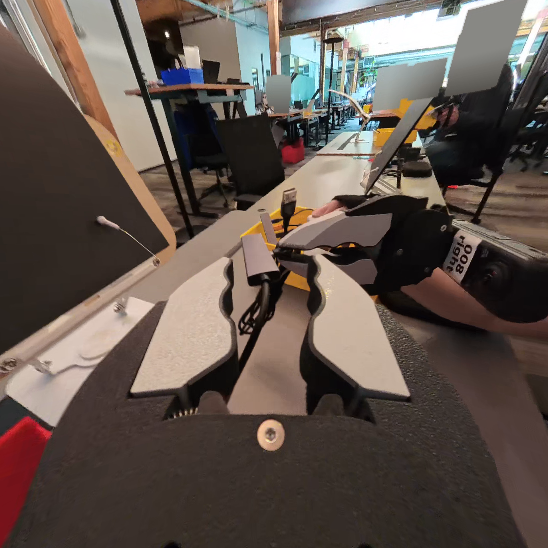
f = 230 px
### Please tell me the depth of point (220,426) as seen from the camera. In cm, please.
5.1 cm.

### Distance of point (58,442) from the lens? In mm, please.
51 mm.

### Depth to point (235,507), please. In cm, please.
4.0 cm.

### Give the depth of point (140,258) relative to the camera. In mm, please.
356 mm.

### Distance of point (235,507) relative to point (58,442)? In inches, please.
1.7 in.

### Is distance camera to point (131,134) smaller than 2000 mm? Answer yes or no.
No.

